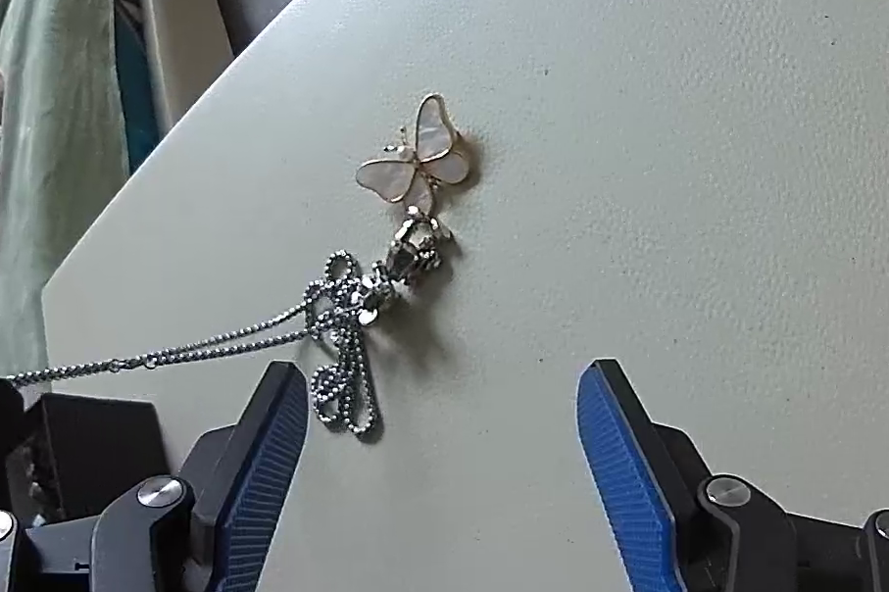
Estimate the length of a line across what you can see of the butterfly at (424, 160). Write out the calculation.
Actual size ≈ 3.4 cm
Edges: (386, 201), (455, 128)
Size in the image = √((455 - 386)² + (201 - 128)²) = 100 px
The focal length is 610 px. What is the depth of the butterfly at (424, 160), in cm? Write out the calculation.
Depth = focal length × actual size / size in the image = 610 × 3.4 / 100 = 20.7 cm
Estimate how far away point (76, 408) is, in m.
0.218
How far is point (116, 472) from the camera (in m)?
0.216
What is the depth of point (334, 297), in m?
0.211
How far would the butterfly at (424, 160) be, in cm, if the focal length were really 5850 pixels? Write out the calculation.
Depth = focal length × actual size / size in the image = 5850 × 3.4 / 100 = 198.9 cm
